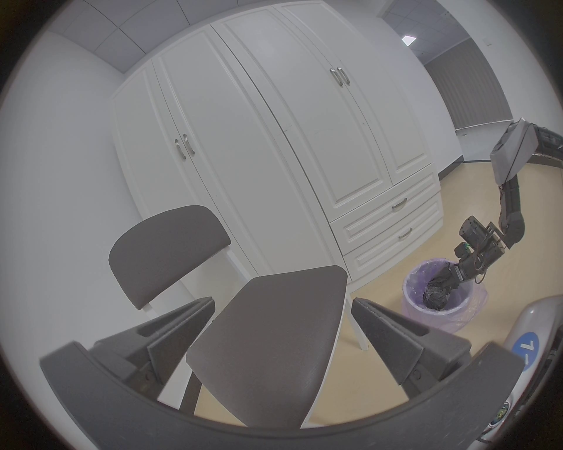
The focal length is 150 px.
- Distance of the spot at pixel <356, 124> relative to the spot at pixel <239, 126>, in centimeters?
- Roughly 52.3 centimeters
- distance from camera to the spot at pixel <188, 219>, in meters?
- Roughly 0.464 meters
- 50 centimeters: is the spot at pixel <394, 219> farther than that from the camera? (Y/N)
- Y
